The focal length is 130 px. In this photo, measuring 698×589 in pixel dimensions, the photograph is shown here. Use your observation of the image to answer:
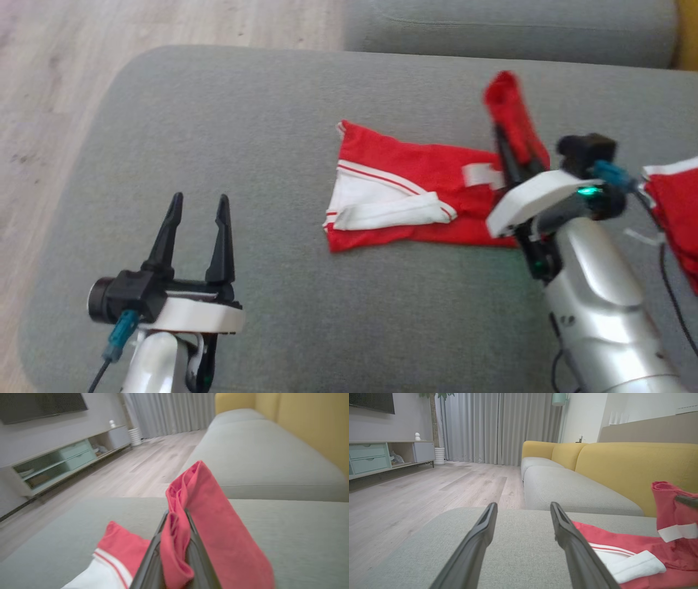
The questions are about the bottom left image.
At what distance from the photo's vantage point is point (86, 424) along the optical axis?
7.227ft

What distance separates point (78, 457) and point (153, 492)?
1.431 m

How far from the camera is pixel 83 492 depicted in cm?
153.9

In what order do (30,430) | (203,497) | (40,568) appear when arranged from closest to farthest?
(203,497) → (40,568) → (30,430)

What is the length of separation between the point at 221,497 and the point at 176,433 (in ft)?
12.262

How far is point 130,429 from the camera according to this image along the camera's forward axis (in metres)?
3.022

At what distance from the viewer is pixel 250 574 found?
13.7 centimetres

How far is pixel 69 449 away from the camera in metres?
1.729

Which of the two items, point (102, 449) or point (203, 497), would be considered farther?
point (102, 449)

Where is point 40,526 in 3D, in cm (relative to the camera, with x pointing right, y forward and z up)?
(-117.5, 113.2, -21.7)

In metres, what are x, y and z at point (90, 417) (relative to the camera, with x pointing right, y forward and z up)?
(-1.462, 2.274, 1.469)

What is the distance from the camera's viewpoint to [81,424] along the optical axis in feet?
7.007

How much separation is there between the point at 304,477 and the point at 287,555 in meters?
0.333

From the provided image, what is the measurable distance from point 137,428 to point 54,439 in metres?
1.653

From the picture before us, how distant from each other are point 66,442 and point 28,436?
0.441m

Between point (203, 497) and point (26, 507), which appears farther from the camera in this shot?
point (26, 507)

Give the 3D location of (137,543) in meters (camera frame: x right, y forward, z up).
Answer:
(-0.059, 0.216, -0.067)

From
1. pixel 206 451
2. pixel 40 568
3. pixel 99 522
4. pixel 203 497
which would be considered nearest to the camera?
pixel 203 497

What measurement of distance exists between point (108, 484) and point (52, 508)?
617 mm

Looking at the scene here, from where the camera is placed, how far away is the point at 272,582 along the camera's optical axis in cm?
15.4

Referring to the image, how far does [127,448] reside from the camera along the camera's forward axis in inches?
123.52

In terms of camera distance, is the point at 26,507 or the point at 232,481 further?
the point at 26,507

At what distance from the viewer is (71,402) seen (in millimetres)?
1918
